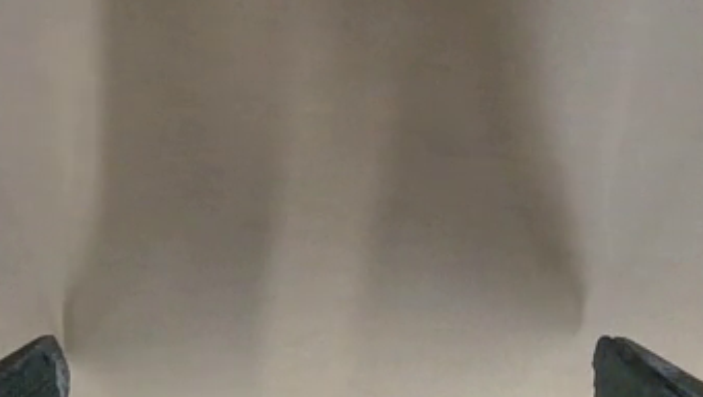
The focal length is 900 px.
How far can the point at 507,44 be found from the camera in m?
0.141

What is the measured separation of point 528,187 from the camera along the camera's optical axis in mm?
153

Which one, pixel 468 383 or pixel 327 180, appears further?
pixel 468 383

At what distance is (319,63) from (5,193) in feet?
0.190

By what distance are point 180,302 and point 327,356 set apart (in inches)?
1.18

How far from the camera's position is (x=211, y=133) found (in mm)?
147

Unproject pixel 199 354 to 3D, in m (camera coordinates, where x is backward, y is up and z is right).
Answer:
(-0.169, -0.030, -0.029)

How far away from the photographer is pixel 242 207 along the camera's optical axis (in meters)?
0.154

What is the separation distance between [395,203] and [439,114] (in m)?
0.018

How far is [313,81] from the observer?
0.471 ft

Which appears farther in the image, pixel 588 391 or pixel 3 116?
pixel 588 391

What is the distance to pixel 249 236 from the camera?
0.157 m

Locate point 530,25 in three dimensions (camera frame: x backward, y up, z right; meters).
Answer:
(-0.140, 0.026, 0.027)

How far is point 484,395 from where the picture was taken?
0.176 metres

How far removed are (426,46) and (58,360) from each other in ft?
0.253

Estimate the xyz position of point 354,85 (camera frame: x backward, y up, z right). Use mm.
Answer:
(-144, 18, 0)

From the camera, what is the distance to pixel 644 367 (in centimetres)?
12.8

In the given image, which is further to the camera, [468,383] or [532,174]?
[468,383]

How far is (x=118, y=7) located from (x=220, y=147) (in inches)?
1.08

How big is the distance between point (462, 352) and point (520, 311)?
14 millimetres

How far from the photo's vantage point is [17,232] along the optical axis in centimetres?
15.4
